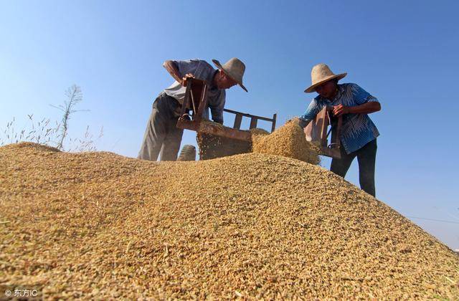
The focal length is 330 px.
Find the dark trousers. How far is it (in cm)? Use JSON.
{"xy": [162, 131], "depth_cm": 333.3}
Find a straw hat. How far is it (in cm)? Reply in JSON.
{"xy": [321, 76], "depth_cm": 306.8}
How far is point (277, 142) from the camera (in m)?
2.737
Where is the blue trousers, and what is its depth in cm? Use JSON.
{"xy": [363, 165], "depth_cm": 288.6}
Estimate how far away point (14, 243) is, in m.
1.319
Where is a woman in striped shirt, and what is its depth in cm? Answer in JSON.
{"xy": [351, 122], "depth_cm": 294.3}
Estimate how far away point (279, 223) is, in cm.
163.4
